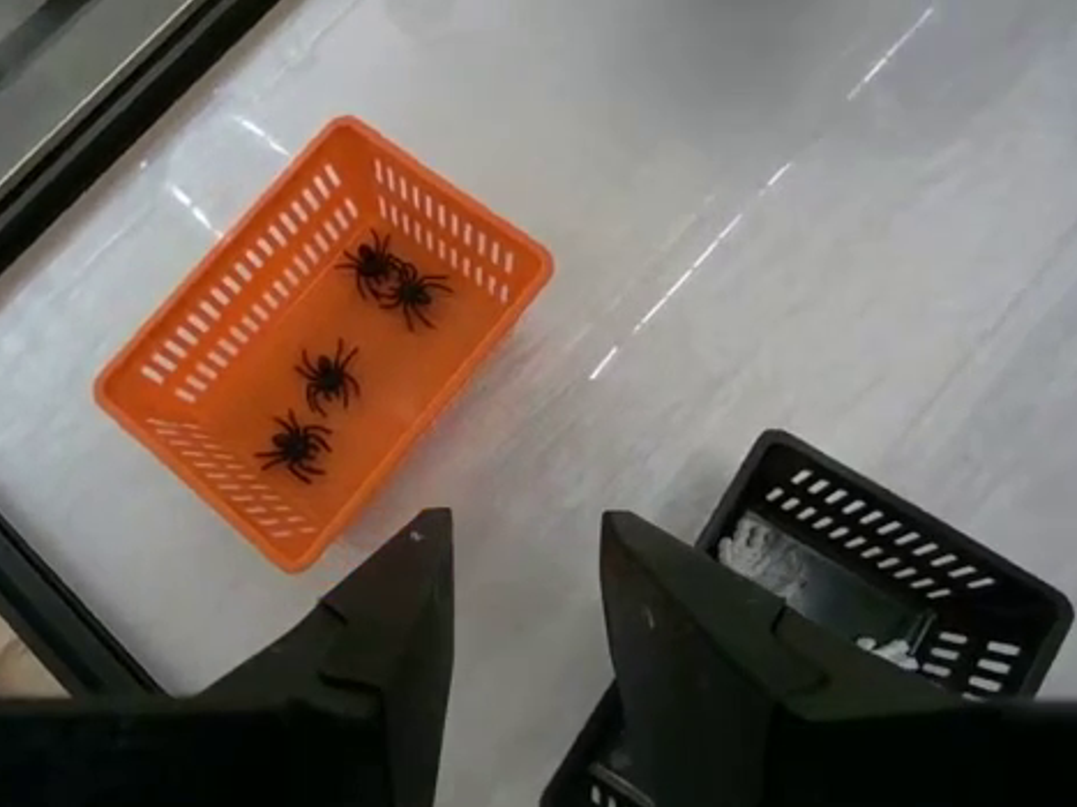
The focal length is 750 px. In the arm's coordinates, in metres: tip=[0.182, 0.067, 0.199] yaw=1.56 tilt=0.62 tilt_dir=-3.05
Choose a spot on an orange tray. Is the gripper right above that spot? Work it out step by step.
Orange tray: at (229, 337)
Spot straight below the gripper: (524, 592)
Gap right in the picture ≈ -0.125 m
Gap up in the picture ≈ 0.108 m
Picture right, in the arm's axes = (cos(yaw), sin(yaw)) = (cos(1.56), sin(1.56)) = (0.011, 1.000)
Picture up, in the arm's axes = (-sin(yaw), cos(yaw)) = (-1.000, 0.011)
Move = gap right × picture right + gap up × picture up = -0.125 × (0.011, 1.000) + 0.108 × (-1.000, 0.011) = (-0.109, -0.124) m
Goal = tip + move = (0.182, 0.067) + (-0.109, -0.124) = (0.073, -0.057) m
Distance to move = √((-0.109)² + (-0.124)²) = 0.165 m
Lined up (within 0.02 m)? 0.165 ≥ 0.02, so no
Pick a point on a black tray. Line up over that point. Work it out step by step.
Black tray: at (916, 570)
Spot straight below the gripper: (524, 592)
Gap right in the picture ≈ 0.145 m
Gap up in the picture ≈ 0.005 m
Picture right, in the arm's axes = (cos(yaw), sin(yaw)) = (cos(1.56), sin(1.56)) = (0.011, 1.000)
Picture up, in the arm's axes = (-sin(yaw), cos(yaw)) = (-1.000, 0.011)
Move = gap right × picture right + gap up × picture up = 0.145 × (0.011, 1.000) + 0.005 × (-1.000, 0.011) = (-0.003, 0.145) m
Goal = tip + move = (0.182, 0.067) + (-0.003, 0.145) = (0.179, 0.212) m
Distance to move = √((-0.003)² + 0.145²) = 0.145 m
Lined up already (within 0.02 m)? 0.145 ≥ 0.02, so no
